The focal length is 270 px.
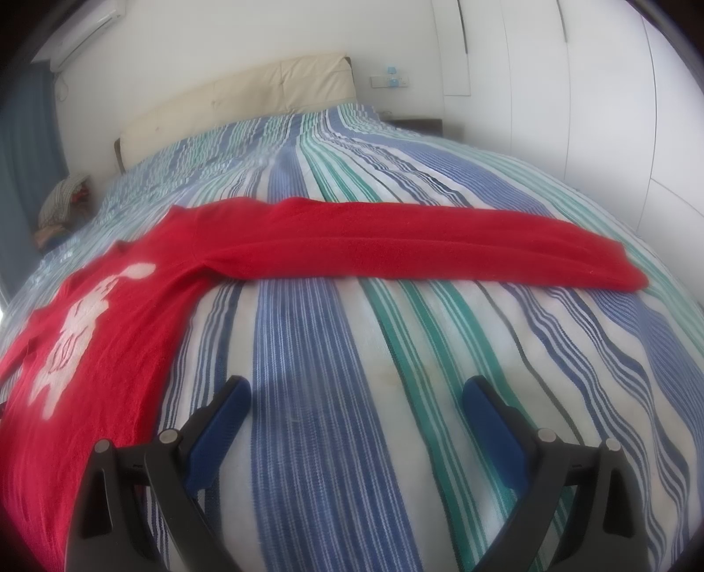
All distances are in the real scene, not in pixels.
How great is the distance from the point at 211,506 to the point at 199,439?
3.9 centimetres

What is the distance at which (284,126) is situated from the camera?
43.89 inches

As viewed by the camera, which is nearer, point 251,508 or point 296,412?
point 251,508

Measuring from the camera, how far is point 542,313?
0.123 metres

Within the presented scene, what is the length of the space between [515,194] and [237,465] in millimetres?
302

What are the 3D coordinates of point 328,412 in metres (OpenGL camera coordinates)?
(-0.009, -0.043, -0.102)

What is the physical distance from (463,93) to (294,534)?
1.942 m

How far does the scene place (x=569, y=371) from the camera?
94mm

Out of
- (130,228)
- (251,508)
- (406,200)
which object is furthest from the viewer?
(130,228)

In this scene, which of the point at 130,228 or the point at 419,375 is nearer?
the point at 419,375

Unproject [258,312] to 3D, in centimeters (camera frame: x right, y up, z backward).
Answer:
(-5.5, -0.4, -15.4)

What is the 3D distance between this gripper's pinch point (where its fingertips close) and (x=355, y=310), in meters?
0.037

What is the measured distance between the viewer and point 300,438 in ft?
0.311

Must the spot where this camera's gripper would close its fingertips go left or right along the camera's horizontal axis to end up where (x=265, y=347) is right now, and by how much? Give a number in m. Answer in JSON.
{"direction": "left", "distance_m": 0.046}

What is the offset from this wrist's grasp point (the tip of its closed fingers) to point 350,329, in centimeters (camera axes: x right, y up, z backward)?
(-0.2, 2.5, -0.6)

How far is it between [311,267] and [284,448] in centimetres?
11.5

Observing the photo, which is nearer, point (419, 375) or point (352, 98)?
point (419, 375)

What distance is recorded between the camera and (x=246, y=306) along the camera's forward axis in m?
0.161

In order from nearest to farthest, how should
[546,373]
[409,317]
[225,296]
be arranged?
[546,373] < [409,317] < [225,296]

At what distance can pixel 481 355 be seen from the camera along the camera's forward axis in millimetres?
112

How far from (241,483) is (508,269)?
175mm

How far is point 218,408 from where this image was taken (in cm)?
8.0

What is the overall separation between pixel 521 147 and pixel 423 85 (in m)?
0.949

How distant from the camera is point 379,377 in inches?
4.40

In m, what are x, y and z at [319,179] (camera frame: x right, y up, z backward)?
(-0.042, 0.164, -0.327)

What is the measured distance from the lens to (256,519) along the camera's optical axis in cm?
7.0

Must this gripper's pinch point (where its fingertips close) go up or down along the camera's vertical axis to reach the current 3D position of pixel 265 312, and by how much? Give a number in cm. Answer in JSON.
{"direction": "up", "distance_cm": 3.2}
